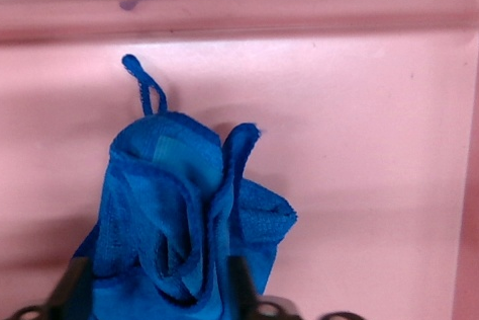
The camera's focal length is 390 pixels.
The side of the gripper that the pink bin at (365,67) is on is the right.
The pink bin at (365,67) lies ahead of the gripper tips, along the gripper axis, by 61 mm.
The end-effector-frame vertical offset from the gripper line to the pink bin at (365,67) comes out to 89 mm up.
